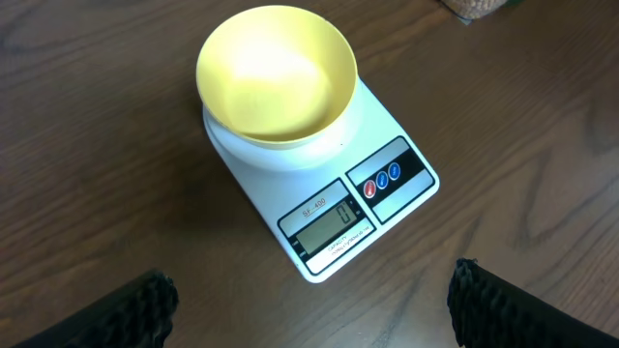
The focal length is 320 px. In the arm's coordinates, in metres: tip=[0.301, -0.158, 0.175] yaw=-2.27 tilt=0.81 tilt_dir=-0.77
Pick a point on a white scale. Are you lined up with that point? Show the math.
White scale: pixel (336, 188)
Going straight down, the gripper lands at: (293, 288)
Offset right in the image ~ 0.034 m
Offset up in the image ~ 0.082 m
Image right, in the arm's axes = (cos(yaw), sin(yaw)) = (cos(-2.27), sin(-2.27)) = (-0.644, -0.765)
Image up, in the arm's axes = (-sin(yaw), cos(yaw)) = (0.765, -0.644)
Move = offset right * image right + offset up * image up = 0.034 * (-0.644, -0.765) + 0.082 * (0.765, -0.644) = (0.041, -0.079) m
Goal = tip + move = (0.301, -0.158) + (0.041, -0.079) = (0.342, -0.237) m
Distance to move = sqrt(0.041**2 + (-0.079)**2) = 0.089 m
Lined up (within 0.02 m)? 0.089 >= 0.02, so no
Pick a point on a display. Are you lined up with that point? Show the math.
Display: pixel (332, 222)
Going straight down, the gripper lands at: (293, 288)
Offset right in the image ~ 0.030 m
Offset up in the image ~ 0.053 m
Image right, in the arm's axes = (cos(yaw), sin(yaw)) = (cos(-2.27), sin(-2.27)) = (-0.644, -0.765)
Image up, in the arm's axes = (-sin(yaw), cos(yaw)) = (0.765, -0.644)
Move = offset right * image right + offset up * image up = 0.030 * (-0.644, -0.765) + 0.053 * (0.765, -0.644) = (0.021, -0.057) m
Goal = tip + move = (0.301, -0.158) + (0.021, -0.057) = (0.322, -0.215) m
Distance to move = sqrt(0.021**2 + (-0.057)**2) = 0.061 m
Lined up (within 0.02 m)? 0.061 >= 0.02, so no
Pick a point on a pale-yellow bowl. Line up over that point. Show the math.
Pale-yellow bowl: pixel (276, 72)
Going straight down, the gripper lands at: (293, 288)
Offset right in the image ~ -0.022 m
Offset up in the image ~ 0.180 m
Image right, in the arm's axes = (cos(yaw), sin(yaw)) = (cos(-2.27), sin(-2.27)) = (-0.644, -0.765)
Image up, in the arm's axes = (-sin(yaw), cos(yaw)) = (0.765, -0.644)
Move = offset right * image right + offset up * image up = -0.022 * (-0.644, -0.765) + 0.180 * (0.765, -0.644) = (0.152, -0.099) m
Goal = tip + move = (0.301, -0.158) + (0.152, -0.099) = (0.453, -0.257) m
Distance to move = sqrt(0.152**2 + (-0.099)**2) = 0.181 m
Lined up before the move (within 0.02 m)? 0.181 >= 0.02, so no
